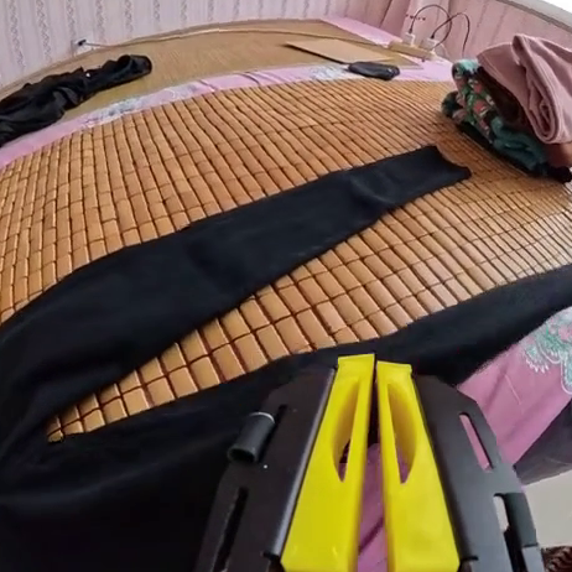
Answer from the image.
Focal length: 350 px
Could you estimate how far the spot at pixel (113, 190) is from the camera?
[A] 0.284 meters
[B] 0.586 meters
B
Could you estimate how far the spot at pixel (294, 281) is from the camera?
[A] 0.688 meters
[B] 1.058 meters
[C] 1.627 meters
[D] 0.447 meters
D
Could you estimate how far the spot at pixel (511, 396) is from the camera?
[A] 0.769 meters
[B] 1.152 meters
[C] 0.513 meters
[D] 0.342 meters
D
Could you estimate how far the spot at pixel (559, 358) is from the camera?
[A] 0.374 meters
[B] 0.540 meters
A
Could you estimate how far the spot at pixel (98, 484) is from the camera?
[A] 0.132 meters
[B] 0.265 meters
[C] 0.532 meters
B
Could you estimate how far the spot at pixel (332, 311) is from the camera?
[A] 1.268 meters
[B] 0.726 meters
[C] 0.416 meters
C
